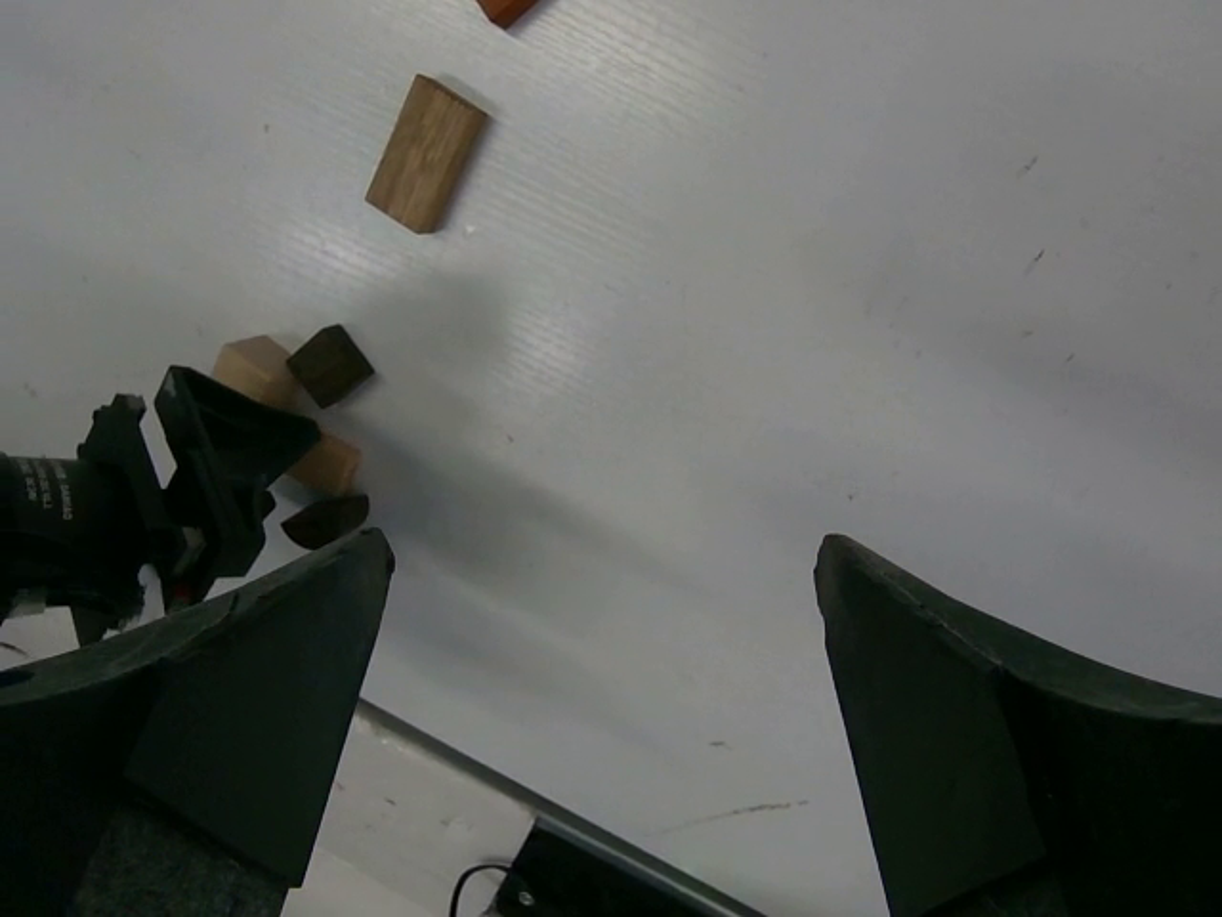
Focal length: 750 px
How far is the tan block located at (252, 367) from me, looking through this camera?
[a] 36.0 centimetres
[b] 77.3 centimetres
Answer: [a]
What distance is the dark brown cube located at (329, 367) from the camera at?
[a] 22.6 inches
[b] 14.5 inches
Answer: [b]
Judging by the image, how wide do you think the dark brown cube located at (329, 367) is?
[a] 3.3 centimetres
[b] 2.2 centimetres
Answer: [a]
